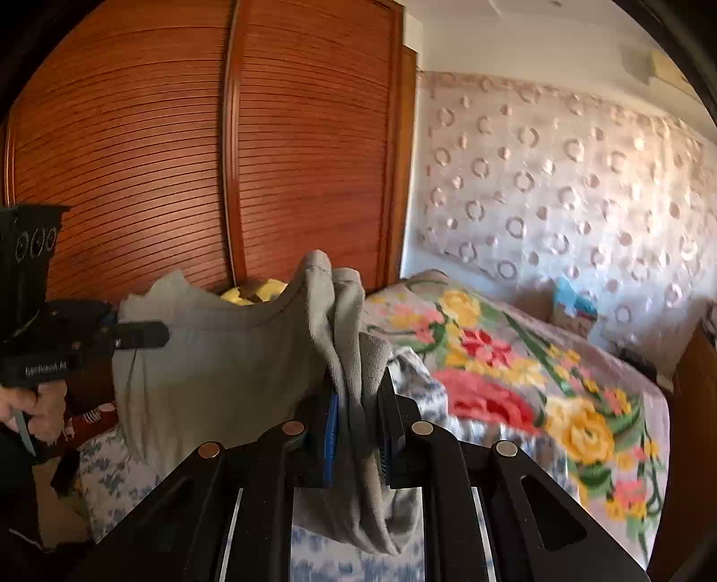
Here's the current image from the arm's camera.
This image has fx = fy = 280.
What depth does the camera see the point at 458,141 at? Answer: about 1.60 m
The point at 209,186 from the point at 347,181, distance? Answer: about 0.50 m
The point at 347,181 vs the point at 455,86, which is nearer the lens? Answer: the point at 347,181
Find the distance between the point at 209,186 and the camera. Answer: about 0.63 m
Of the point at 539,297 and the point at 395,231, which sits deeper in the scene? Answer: the point at 539,297
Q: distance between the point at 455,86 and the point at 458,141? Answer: about 0.45 m
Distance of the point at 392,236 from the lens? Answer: about 1.26 m
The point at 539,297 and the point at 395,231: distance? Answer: about 1.09 m
